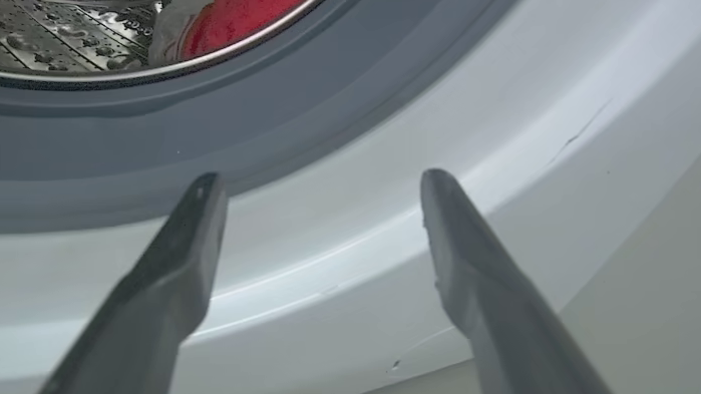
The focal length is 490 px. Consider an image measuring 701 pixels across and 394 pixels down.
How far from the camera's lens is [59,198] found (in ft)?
0.624

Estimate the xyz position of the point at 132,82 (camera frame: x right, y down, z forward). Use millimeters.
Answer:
(-111, -58, 245)

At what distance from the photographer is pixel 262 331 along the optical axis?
287 mm

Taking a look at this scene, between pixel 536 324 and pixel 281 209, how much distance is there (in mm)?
176

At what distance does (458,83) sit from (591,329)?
1.394 ft

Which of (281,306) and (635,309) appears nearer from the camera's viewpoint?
(281,306)

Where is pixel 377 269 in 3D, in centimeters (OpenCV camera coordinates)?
(1.4, 3.9, 27.2)

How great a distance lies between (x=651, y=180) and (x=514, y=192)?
4.02 inches

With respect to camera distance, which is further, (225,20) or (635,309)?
(635,309)

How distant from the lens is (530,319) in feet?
0.243

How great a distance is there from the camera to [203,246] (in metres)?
0.093

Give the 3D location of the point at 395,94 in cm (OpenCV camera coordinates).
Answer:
(1.8, -4.1, 19.9)

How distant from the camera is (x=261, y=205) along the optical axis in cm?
23.2

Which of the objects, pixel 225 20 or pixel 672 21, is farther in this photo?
pixel 225 20

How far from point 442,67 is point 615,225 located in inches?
7.97

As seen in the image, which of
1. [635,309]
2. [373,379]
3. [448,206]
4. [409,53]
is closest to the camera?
[448,206]

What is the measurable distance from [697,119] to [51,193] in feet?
0.993

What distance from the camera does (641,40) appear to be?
0.691 feet

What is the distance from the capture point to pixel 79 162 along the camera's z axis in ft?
0.630

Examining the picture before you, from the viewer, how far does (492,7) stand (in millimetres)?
179

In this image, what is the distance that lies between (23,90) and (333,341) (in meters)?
0.230

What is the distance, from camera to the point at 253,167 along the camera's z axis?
0.209m

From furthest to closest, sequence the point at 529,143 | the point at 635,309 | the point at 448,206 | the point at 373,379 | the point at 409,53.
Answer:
1. the point at 635,309
2. the point at 373,379
3. the point at 529,143
4. the point at 409,53
5. the point at 448,206
